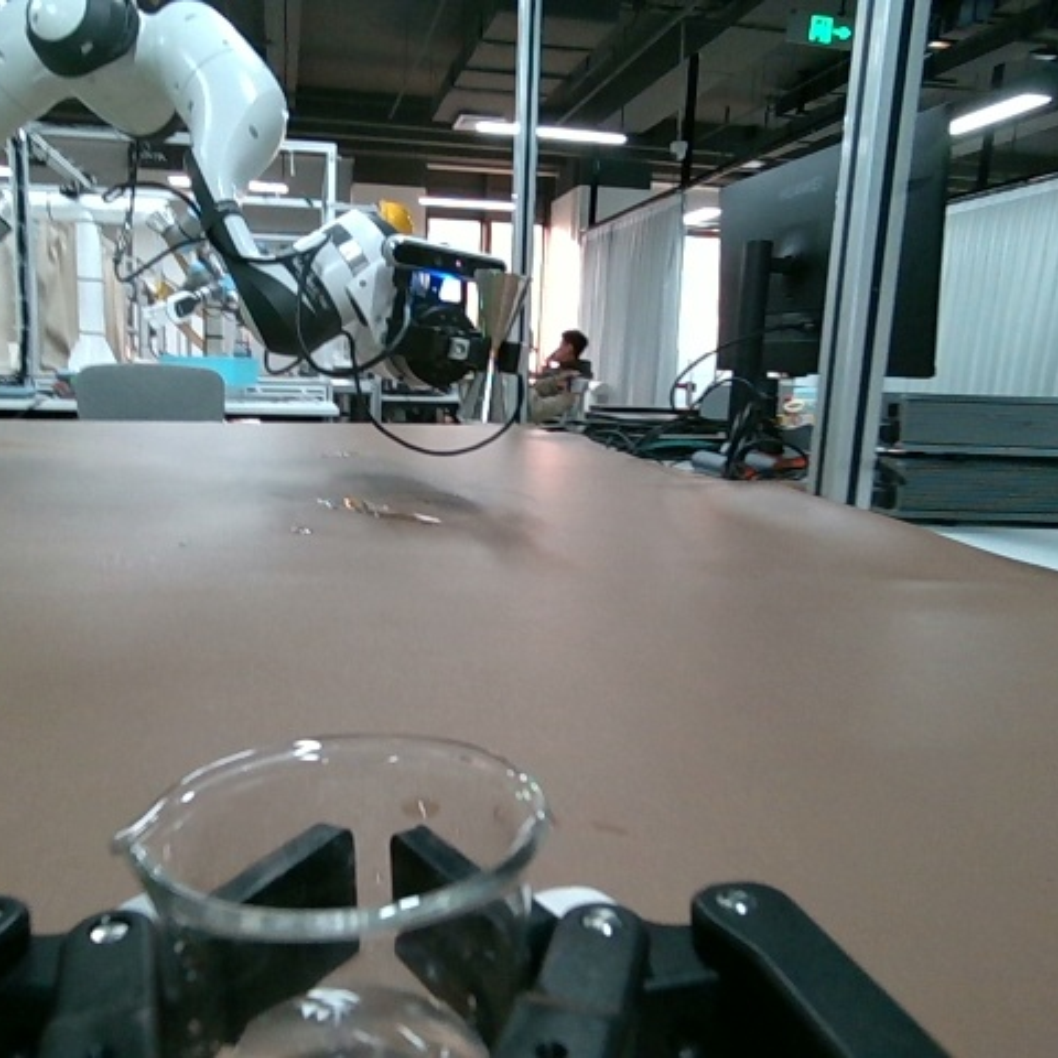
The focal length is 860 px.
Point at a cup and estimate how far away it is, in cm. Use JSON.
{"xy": [333, 882], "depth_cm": 13.6}
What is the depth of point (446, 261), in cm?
69.0
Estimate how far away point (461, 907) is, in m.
0.106
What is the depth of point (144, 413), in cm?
263.7
